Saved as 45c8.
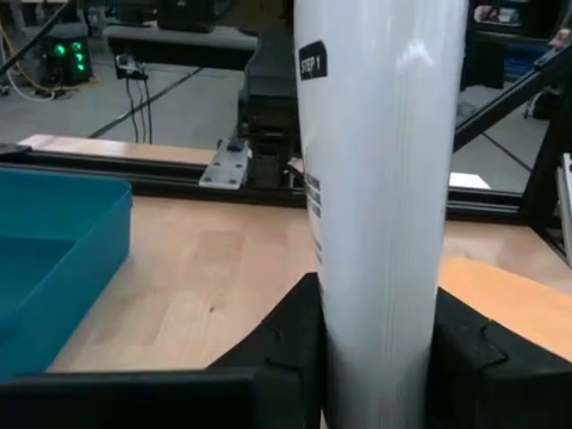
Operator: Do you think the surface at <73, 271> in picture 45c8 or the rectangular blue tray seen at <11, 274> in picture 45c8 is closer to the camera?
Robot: surface at <73, 271> in picture 45c8
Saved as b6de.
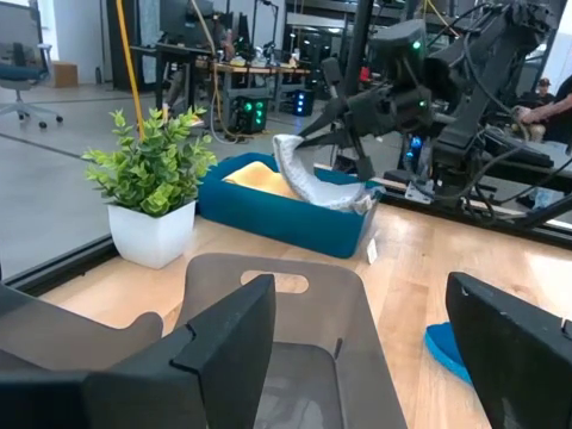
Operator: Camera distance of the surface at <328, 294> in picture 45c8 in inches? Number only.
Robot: 2.9
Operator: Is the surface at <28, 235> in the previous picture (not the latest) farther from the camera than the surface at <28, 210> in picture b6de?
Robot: no
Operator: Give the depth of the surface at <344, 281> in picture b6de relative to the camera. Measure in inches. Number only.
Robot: 12.3
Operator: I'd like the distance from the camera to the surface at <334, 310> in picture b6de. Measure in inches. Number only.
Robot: 12.8
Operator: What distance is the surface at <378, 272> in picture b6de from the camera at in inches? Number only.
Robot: 19.5
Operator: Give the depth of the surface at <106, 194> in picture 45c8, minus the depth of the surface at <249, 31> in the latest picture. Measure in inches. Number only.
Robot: -161.6
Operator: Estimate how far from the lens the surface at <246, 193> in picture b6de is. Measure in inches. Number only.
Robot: 21.1
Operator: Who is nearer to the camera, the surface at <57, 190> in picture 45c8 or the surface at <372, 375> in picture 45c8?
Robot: surface at <372, 375> in picture 45c8
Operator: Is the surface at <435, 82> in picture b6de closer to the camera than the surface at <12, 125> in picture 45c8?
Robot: yes
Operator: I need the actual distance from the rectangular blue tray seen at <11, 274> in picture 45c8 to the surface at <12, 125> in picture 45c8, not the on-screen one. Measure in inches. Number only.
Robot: 131.4
